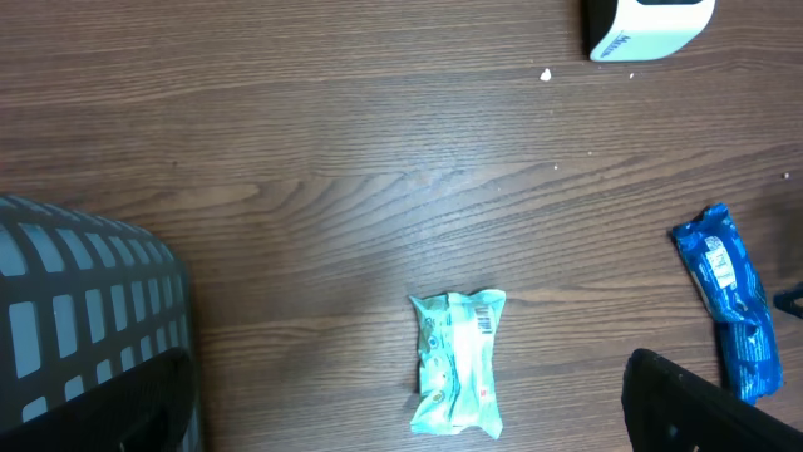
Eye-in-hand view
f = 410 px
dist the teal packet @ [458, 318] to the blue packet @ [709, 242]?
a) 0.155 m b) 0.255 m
b
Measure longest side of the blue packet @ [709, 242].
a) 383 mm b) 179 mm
b
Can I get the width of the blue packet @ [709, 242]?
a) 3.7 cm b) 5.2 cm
b
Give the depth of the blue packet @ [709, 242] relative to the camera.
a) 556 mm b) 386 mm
b
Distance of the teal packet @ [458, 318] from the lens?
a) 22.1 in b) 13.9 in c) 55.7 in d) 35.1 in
b
